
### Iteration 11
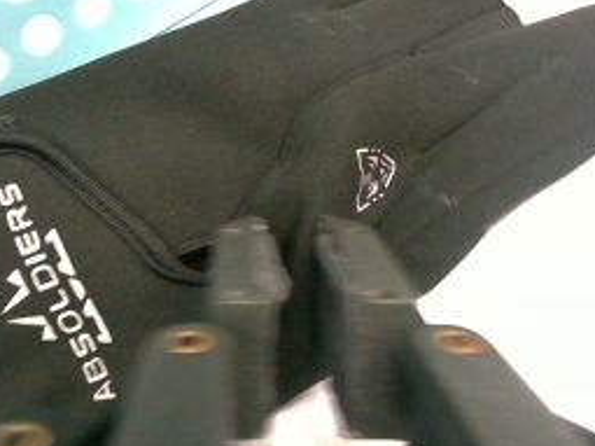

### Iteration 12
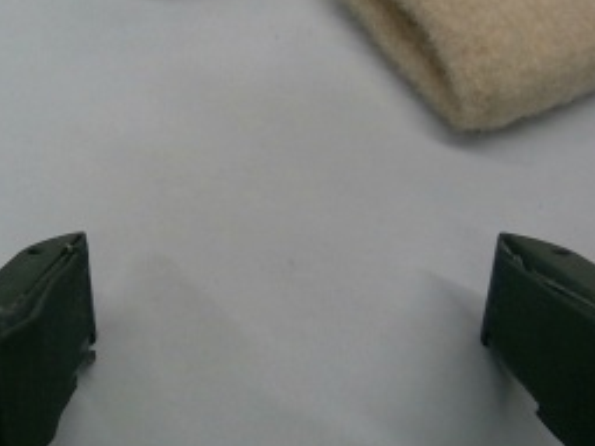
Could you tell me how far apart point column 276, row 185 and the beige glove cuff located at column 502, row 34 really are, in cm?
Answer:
6.6 cm
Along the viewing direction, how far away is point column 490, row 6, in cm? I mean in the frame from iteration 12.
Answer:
13.1 cm
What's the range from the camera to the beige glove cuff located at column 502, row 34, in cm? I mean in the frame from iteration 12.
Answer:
12.8 cm
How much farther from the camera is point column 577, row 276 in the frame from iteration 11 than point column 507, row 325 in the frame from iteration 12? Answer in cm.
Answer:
3.7 cm
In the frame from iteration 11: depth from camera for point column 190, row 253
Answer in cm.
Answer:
9.5 cm
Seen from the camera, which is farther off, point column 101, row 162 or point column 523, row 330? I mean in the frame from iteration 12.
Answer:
point column 101, row 162
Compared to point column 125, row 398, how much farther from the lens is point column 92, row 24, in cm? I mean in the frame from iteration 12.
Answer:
5.1 cm
